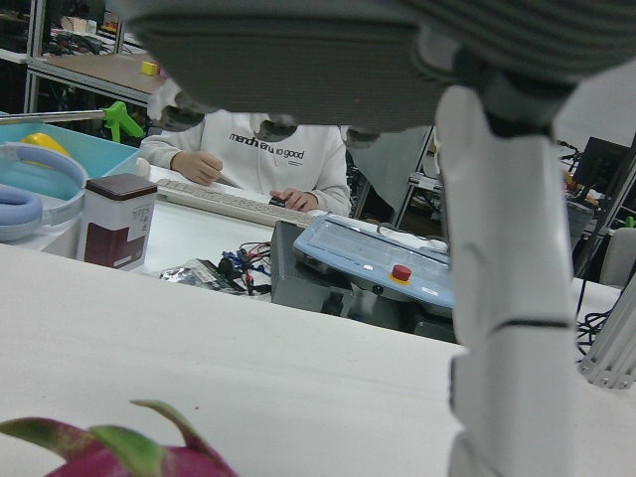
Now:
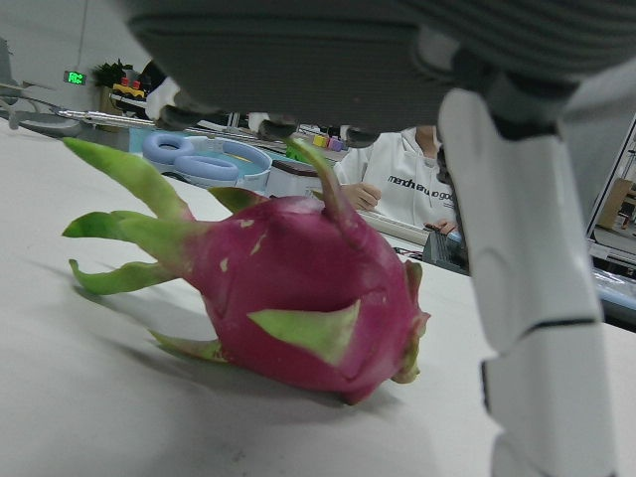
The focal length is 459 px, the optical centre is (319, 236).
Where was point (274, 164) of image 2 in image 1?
[89, 187]
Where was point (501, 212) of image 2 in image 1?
moved
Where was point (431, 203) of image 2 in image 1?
[276, 161]
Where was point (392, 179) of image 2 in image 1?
[233, 137]
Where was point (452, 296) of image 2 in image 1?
[301, 358]
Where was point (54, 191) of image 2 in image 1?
out of view
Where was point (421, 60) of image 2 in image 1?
on the gripper
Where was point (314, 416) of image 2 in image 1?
out of view
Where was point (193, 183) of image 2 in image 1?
out of view
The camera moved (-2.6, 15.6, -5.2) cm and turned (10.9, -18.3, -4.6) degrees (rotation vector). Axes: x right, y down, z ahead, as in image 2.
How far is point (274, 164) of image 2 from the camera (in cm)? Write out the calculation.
In image 1: (89, 187)
Lens distortion: small
With the camera's turn undone = (89, 187) rotated by (-10.9, 18.3, 4.6) degrees = (253, 265)
Parallax in y = 265 - 164 = 101 px
Pixels from centre = 265 - 236 = 29 px
Depth = (focal length · move down - pixels from centre · move ahead) / parallax = (459 · 15.6 - 29 · (-5.2)) / 101 = (7160.4 - (-150.8)) / 101 = 7311.2 / 101 = 72.4 cm
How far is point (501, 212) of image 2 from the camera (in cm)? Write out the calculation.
In image 1: it moved, so can't triangulate
Estimated depth ≈ 7.6 cm
